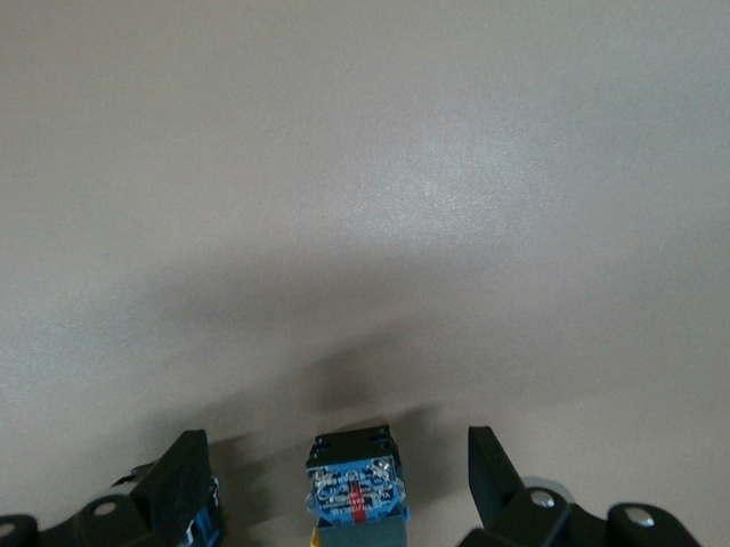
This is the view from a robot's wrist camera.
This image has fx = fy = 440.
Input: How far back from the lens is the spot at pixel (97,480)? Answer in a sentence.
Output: From the viewpoint of this photo, the spot at pixel (97,480) is 19.3 cm away.
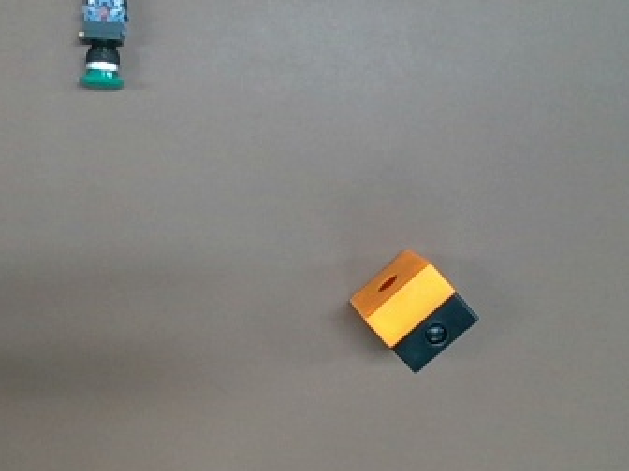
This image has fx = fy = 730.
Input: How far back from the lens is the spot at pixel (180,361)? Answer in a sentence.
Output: From the viewpoint of this photo, the spot at pixel (180,361) is 67.4 cm away.
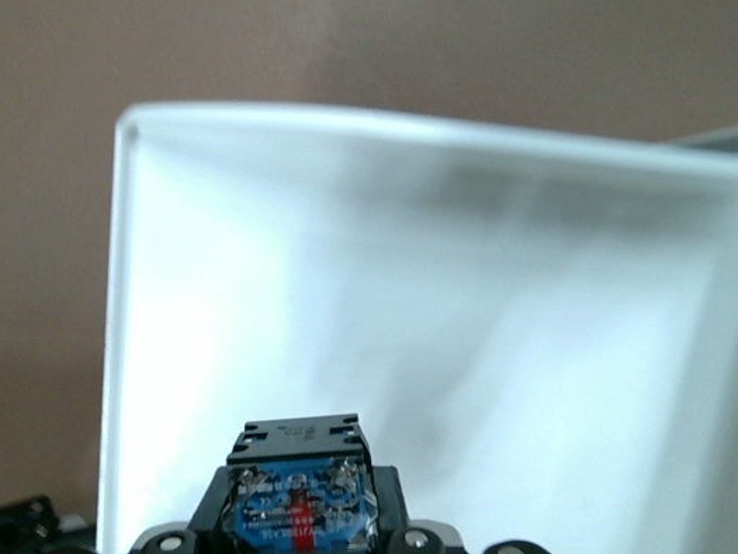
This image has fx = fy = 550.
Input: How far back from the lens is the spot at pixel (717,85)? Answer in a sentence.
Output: From the viewpoint of this photo, the spot at pixel (717,85) is 34.5 cm away.
